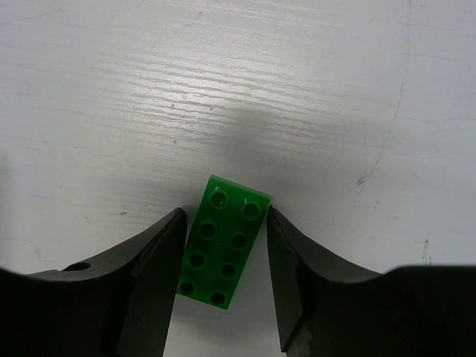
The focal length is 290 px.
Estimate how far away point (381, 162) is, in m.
0.147
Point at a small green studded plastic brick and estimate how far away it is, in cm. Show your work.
Pixel: (232, 211)
Opposite edges: (199, 301), (241, 185)
Size in pixels = sqrt((241 - 199)^2 + (301 - 185)^2) = 123 px
Real size: about 6.2 cm
Depth = focal length * real size / size in pixels = 290 * 6.2 / 123 = 14.6 cm
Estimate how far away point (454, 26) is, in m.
0.135
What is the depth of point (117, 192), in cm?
14.8
